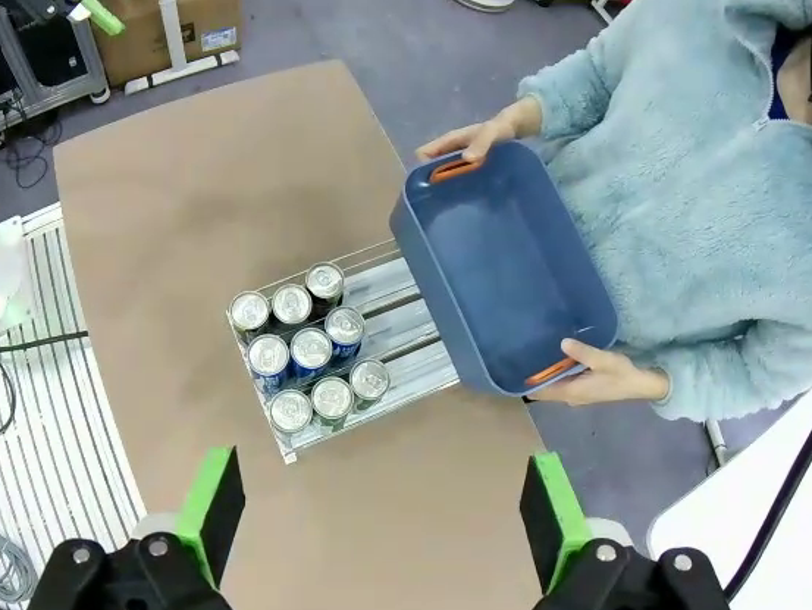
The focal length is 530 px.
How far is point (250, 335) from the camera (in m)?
0.695
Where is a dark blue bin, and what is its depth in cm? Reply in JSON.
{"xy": [502, 269], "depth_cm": 67.2}
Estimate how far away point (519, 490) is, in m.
0.769
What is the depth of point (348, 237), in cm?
85.8
